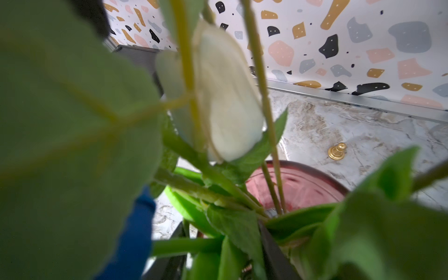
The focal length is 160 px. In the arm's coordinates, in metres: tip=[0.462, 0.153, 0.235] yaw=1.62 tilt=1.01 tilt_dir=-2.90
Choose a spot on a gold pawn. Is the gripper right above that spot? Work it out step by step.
Gold pawn: at (336, 151)
Spot straight below the gripper: (256, 233)
Offset right in the image ≈ 0.159 m
Offset up in the image ≈ 0.123 m
Image right, in the arm's axes = (cos(yaw), sin(yaw)) = (cos(1.62), sin(1.62)) = (-0.049, 0.999)
Image up, in the arm's axes = (-sin(yaw), cos(yaw)) = (-0.999, -0.049)
Move = offset right × image right + offset up × image up = 0.159 × (-0.049, 0.999) + 0.123 × (-0.999, -0.049) = (-0.131, 0.153) m
Target = tip + move = (0.462, 0.153) + (-0.131, 0.153) = (0.331, 0.306) m
Length of the move = √((-0.131)² + 0.153²) = 0.201 m
Lined up (within 0.02 m)? 0.201 ≥ 0.02, so no
